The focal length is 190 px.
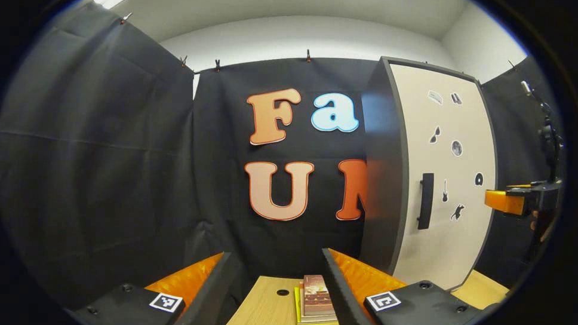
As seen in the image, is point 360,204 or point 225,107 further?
point 225,107

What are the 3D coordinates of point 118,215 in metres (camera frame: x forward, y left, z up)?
(0.419, 0.562, -0.199)

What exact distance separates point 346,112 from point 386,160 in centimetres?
49.7

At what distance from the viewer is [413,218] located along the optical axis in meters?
0.387

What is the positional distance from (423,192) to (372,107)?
40.1 cm

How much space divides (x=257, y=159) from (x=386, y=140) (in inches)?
24.83

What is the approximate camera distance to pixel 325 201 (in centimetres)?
84.9

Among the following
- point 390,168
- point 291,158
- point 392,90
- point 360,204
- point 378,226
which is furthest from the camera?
point 291,158

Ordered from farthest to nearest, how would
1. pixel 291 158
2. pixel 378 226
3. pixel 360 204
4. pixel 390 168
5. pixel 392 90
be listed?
pixel 291 158
pixel 360 204
pixel 378 226
pixel 390 168
pixel 392 90

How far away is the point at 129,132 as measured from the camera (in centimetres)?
52.1

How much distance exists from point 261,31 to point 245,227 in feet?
5.472

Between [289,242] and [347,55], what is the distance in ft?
4.318

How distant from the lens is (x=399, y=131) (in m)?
0.412

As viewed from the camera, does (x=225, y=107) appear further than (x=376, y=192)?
Yes

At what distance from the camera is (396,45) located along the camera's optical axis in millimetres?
1189

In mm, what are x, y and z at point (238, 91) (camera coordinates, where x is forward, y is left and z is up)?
(1018, 288, 477)

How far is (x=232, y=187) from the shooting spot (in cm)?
96.4

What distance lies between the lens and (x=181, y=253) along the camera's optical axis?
68.1cm

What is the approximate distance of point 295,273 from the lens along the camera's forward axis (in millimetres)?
852

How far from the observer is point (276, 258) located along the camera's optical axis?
0.886 meters

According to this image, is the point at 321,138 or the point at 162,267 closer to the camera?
the point at 162,267

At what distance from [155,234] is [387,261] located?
0.820m

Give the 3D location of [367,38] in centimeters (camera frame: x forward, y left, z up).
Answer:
(118.5, -68.3, 118.2)
